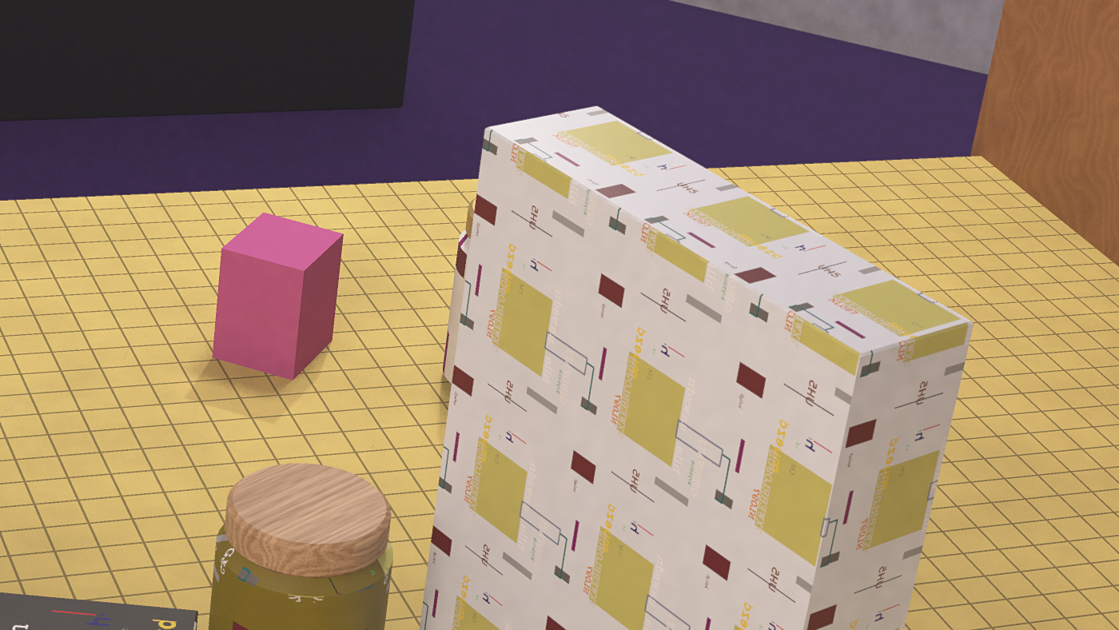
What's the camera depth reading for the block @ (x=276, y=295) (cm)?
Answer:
132 cm.
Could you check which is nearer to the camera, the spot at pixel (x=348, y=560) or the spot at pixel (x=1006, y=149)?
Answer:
The spot at pixel (x=348, y=560).
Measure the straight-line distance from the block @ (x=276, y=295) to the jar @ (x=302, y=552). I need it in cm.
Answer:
37 cm.
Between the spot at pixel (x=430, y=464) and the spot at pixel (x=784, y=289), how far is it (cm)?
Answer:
46 cm.
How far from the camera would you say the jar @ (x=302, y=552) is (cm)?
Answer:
96 cm.
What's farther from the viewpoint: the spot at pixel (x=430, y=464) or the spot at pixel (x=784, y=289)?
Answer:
The spot at pixel (x=430, y=464).
